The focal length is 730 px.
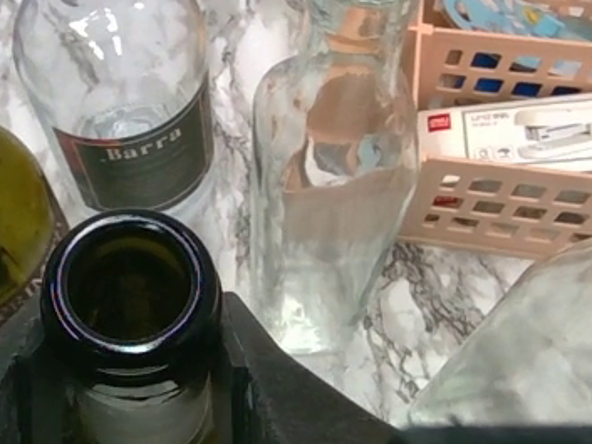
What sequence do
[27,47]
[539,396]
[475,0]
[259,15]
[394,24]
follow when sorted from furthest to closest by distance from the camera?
1. [259,15]
2. [475,0]
3. [27,47]
4. [539,396]
5. [394,24]

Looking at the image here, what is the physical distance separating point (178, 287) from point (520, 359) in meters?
0.161

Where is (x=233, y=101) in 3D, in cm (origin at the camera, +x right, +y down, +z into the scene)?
(-4.2, -8.0, 47.9)

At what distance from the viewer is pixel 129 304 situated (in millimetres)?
129

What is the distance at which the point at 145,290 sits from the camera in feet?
0.419

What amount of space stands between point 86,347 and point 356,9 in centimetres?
11.4

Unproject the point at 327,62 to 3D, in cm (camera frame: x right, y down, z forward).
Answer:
(0.8, -4.5, 20.8)

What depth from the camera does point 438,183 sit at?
381 mm

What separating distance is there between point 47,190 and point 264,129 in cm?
7.8

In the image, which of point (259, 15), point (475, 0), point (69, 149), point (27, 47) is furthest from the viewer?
point (259, 15)

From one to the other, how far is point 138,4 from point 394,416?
0.244 meters

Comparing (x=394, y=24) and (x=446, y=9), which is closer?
(x=394, y=24)

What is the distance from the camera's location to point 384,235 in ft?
0.899

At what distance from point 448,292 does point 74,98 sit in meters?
0.235

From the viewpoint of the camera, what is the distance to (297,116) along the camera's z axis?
0.232 metres

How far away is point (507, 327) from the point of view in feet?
0.827

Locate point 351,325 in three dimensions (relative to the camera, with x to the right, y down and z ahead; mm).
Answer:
(27, 53, 386)

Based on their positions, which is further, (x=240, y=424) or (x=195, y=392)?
(x=195, y=392)

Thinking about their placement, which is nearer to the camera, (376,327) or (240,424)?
(240,424)

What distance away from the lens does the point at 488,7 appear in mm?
452

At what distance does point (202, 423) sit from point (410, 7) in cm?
11.4

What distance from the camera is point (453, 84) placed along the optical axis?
44.4cm

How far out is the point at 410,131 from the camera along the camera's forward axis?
242 mm
